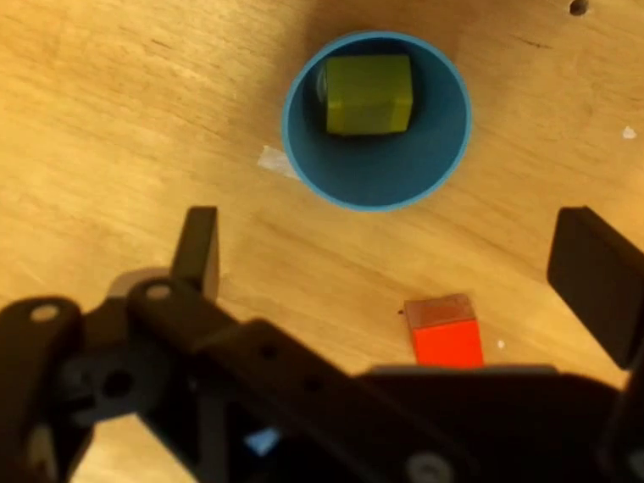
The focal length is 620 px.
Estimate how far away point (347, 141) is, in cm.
34.3
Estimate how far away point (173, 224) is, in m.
0.39
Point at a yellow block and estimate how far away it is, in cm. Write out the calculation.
Pixel: (369, 94)
Opposite edges: (320, 97), (413, 93)
Span in the image = √((413 - 320)² + (97 - 93)²) = 93 px
True span ≈ 4.7 cm
Depth = focal length × true span / span in the image = 620 × 4.7 / 93 = 31.3 cm
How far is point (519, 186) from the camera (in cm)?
36.2
